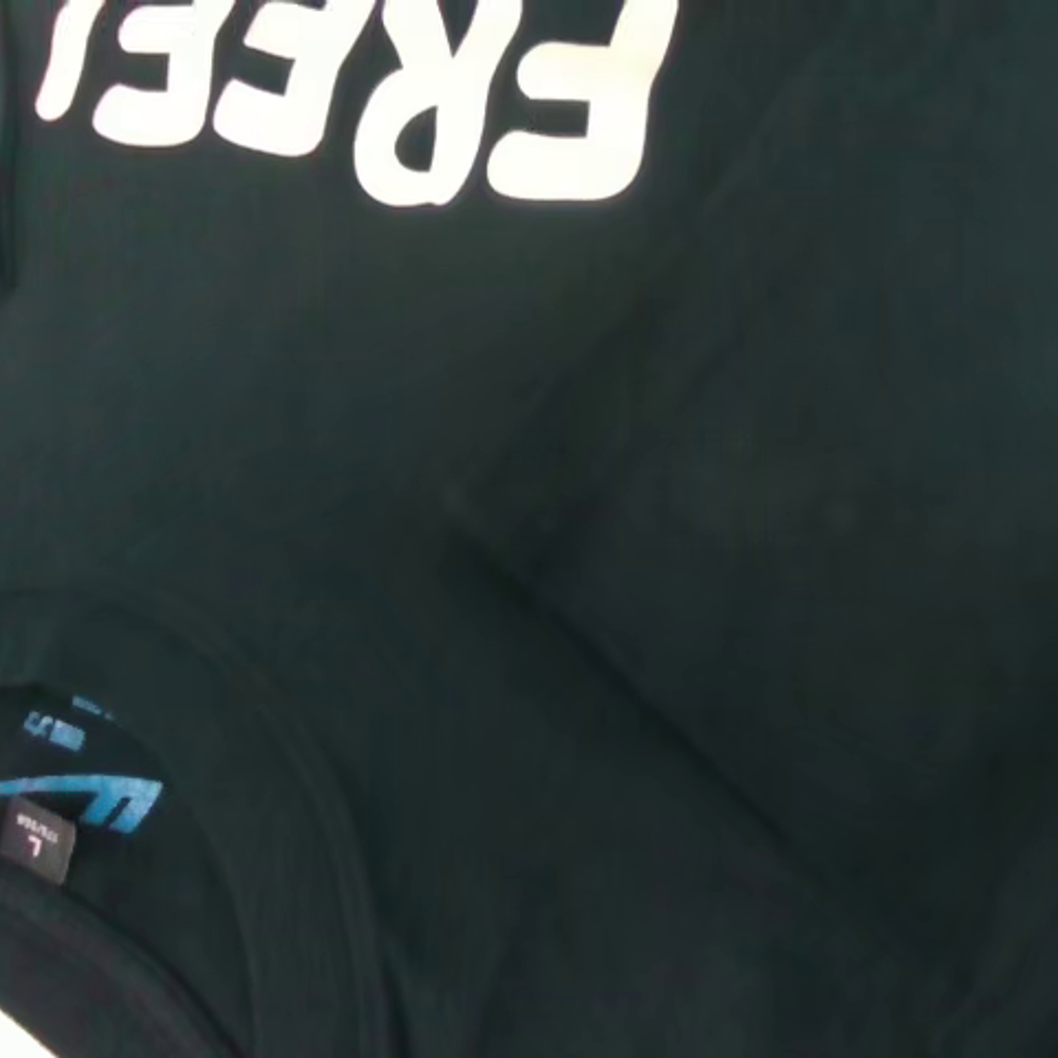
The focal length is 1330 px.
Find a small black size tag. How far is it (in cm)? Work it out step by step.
Location: (36, 838)
Endpoints: (25, 866), (49, 814)
Size in the image = sqrt((49 - 25)^2 + (866 - 814)^2) = 57 px
True size ≈ 1.1 cm
Depth = focal length * true size / size in the image = 1330 * 1.1 / 57 = 25.7 cm
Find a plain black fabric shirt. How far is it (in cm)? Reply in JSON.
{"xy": [746, 605], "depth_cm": 22.7}
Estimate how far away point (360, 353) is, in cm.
27.6
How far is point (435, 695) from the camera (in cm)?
24.8
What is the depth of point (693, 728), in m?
0.23
